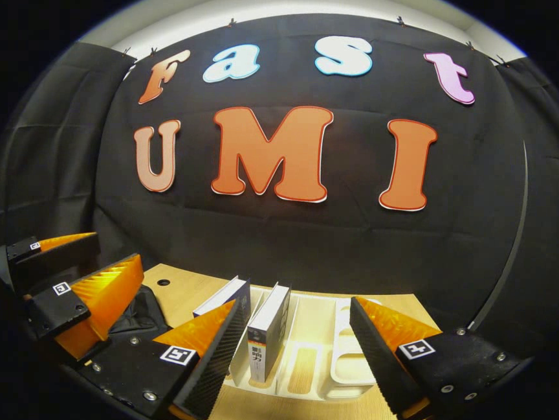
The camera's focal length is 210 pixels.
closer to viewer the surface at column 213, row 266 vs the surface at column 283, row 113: surface at column 283, row 113
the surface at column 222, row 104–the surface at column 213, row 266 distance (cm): 66.3
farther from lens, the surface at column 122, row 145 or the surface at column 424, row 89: surface at column 122, row 145
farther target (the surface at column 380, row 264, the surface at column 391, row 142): surface at column 380, row 264
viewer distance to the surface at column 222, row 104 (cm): 56.9
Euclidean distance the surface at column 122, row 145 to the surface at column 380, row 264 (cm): 121.5
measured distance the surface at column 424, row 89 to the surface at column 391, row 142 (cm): 24.2
